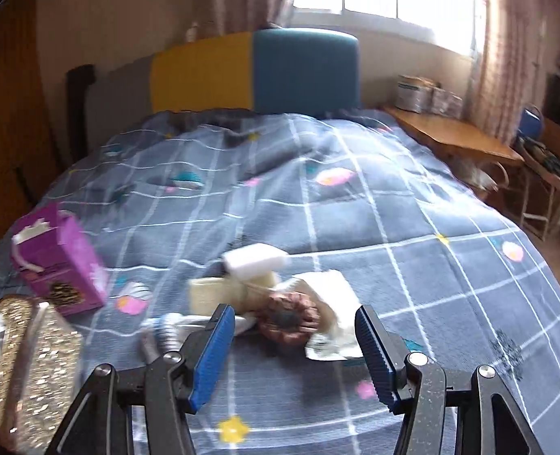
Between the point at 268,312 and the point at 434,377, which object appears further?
the point at 268,312

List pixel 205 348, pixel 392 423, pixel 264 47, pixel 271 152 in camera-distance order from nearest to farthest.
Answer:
pixel 205 348 < pixel 392 423 < pixel 271 152 < pixel 264 47

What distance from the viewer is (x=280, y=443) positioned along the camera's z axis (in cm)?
15.5

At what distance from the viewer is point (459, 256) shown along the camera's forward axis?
305 mm

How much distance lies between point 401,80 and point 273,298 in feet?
3.827

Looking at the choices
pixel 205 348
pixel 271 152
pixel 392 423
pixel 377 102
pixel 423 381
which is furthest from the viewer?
pixel 377 102

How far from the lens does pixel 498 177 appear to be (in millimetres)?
709

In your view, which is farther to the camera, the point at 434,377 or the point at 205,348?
the point at 205,348

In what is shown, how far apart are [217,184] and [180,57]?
1.968ft

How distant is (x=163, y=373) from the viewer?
0.063 m

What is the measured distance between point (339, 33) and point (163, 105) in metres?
0.692

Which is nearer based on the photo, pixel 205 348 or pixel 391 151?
pixel 205 348

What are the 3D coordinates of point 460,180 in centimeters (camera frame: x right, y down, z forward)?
(64.3, -18.3, 71.4)

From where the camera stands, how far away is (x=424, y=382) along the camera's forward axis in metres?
0.055

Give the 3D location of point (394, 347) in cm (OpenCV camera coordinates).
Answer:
(4.1, 4.3, 7.6)

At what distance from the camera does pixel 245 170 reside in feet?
1.728

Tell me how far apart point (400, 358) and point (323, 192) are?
0.360 meters

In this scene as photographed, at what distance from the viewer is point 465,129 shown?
2.697 feet

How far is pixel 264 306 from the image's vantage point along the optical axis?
23.9 cm

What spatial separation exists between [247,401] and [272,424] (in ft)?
0.110

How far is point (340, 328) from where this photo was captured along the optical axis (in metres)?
0.204

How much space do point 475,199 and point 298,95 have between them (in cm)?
63.7

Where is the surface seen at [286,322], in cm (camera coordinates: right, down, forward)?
(0.6, 9.4, 23.5)
